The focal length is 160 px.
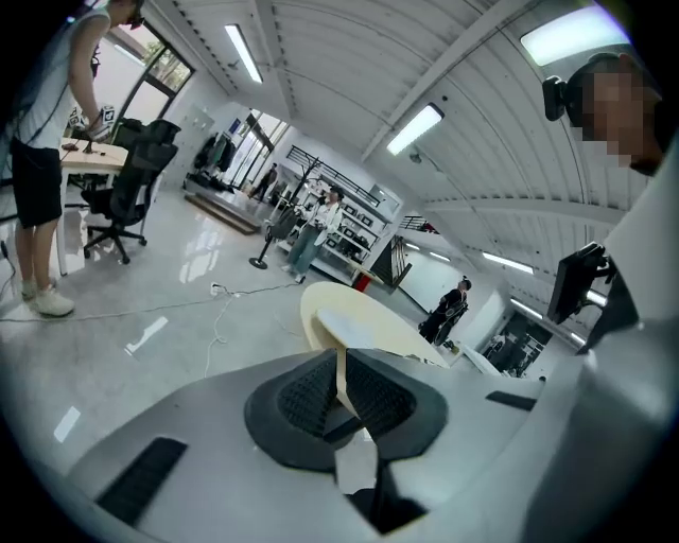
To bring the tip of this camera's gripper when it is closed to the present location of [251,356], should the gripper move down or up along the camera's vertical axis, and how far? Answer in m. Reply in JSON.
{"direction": "down", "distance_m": 0.583}

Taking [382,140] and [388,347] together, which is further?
[382,140]

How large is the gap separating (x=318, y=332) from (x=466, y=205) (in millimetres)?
3509

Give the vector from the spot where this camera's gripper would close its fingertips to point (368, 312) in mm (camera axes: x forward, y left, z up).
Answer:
(851, -160, -190)

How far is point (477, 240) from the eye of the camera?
3.521 m

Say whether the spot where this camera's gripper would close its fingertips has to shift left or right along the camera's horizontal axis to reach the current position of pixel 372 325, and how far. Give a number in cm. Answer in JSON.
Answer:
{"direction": "right", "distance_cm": 16.3}

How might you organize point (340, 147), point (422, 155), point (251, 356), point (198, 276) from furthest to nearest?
point (340, 147)
point (422, 155)
point (198, 276)
point (251, 356)

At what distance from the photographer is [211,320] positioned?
1.053 metres

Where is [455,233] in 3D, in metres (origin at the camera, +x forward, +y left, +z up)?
(4.207, -3.472, 1.186)

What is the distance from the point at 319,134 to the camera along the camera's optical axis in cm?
315.6

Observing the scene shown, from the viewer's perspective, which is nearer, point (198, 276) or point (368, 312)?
point (368, 312)

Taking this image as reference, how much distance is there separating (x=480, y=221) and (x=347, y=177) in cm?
787.7

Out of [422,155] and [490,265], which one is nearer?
[422,155]

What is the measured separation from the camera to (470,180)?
202.3 cm

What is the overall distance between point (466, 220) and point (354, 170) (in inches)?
295.92

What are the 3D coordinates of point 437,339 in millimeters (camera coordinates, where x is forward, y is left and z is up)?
(2494, -1719, -1201)

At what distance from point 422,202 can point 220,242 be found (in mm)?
4652

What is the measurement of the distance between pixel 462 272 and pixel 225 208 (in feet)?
24.994

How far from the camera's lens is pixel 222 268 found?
169.0 centimetres

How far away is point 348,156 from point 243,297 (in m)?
3.835

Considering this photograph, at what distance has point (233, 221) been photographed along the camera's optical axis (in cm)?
298.5

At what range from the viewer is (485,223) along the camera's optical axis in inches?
102.74

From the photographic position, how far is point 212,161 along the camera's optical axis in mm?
3174

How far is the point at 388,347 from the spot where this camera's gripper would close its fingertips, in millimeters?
694

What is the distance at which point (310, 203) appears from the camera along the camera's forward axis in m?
3.294

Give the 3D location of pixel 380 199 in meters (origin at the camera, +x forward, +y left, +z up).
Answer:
(9.410, -2.450, 4.582)

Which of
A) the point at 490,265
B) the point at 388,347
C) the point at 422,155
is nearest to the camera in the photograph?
the point at 388,347
